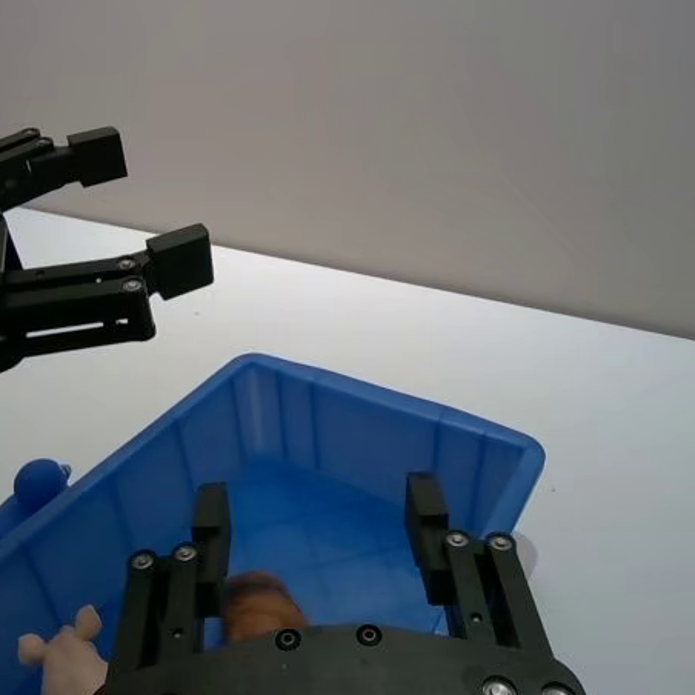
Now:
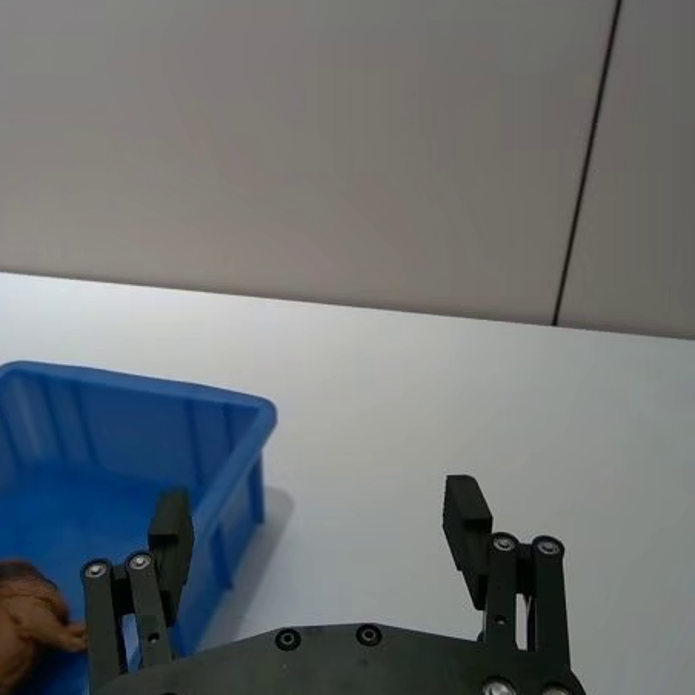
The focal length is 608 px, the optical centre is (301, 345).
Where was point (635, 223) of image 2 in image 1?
out of view
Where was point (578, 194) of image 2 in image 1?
out of view
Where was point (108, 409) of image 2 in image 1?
[344, 417]
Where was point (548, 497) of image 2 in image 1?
out of view
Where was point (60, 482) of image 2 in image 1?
[283, 482]
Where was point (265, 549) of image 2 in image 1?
hidden
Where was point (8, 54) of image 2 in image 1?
[254, 29]
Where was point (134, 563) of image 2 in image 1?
on the gripper
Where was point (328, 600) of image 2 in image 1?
[586, 685]
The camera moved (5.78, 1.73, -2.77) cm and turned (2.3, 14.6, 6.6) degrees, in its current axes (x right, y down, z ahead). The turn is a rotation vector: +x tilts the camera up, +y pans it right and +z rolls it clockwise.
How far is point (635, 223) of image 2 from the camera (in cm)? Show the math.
In image 1: out of view, so can't triangulate
Depth by eye ≈ 48.7 cm
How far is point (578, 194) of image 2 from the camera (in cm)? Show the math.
In image 1: out of view, so can't triangulate
Depth by eye ≈ 48.6 cm
